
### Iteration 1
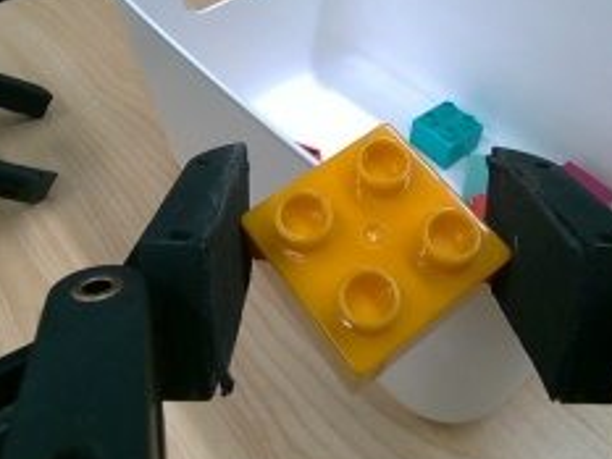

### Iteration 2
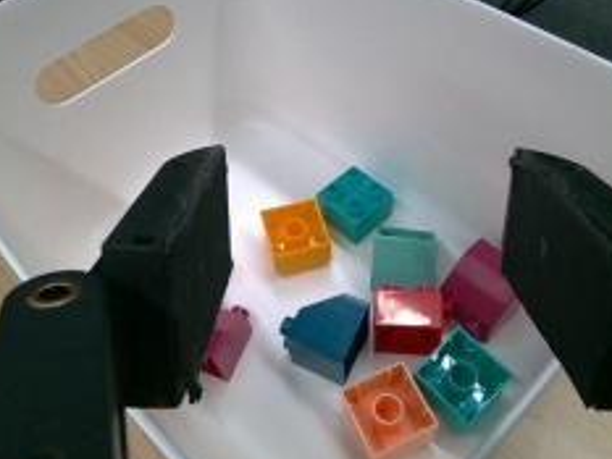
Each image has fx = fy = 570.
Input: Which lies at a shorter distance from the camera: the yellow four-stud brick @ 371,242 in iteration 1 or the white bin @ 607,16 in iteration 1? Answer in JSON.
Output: {"value": "yellow four-stud brick"}
